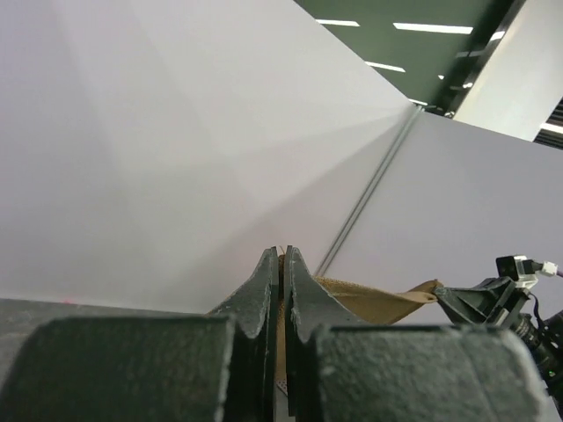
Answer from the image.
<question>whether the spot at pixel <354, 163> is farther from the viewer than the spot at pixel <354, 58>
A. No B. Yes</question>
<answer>B.</answer>
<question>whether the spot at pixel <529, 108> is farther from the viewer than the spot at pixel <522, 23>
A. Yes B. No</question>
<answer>A.</answer>
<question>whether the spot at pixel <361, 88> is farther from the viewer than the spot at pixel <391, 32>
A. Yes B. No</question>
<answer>B.</answer>
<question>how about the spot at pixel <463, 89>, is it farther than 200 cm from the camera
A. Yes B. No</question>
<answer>A.</answer>
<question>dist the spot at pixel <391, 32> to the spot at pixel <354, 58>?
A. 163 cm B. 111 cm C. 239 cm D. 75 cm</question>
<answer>C.</answer>
